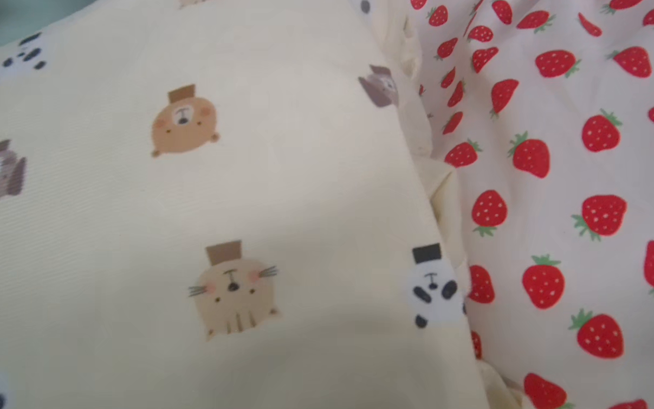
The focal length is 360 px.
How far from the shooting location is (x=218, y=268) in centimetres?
13.2

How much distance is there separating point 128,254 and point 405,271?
3.97 inches

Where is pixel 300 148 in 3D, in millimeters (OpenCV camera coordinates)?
(-9, -19, 142)

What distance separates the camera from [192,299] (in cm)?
12.9

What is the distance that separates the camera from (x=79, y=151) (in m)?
0.155

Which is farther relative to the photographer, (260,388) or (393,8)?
(393,8)

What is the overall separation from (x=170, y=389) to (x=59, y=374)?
39mm

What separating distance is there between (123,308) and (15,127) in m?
0.096

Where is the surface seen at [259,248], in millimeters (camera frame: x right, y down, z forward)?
(-24, 15, 132)

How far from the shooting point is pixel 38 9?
25.0 centimetres

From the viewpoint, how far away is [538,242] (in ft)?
0.493

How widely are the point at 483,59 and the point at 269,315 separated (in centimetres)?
17.7

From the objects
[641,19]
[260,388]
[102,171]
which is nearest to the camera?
[260,388]

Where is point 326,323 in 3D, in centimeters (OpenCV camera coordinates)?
(0.0, 3.9, 12.3)

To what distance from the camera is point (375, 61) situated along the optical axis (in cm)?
16.5

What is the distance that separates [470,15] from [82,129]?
0.245m

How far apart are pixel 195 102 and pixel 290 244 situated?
0.230ft

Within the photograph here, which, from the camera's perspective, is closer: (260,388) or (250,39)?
(260,388)

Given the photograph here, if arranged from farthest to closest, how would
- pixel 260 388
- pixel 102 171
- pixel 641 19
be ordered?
pixel 641 19
pixel 102 171
pixel 260 388

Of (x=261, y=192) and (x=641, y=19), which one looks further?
(x=641, y=19)

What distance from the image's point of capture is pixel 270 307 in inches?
4.96

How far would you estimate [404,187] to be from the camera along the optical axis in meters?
0.141

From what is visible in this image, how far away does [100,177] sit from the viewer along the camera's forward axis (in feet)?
0.488
